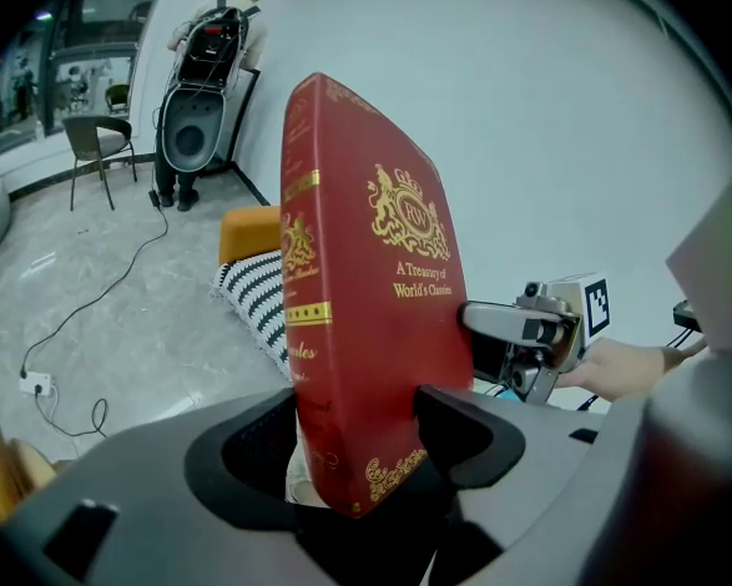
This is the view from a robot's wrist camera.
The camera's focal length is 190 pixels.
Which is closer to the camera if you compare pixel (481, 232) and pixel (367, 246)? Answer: pixel (367, 246)
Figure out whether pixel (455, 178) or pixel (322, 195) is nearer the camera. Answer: pixel (322, 195)
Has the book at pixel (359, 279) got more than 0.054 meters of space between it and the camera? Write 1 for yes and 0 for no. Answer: 1
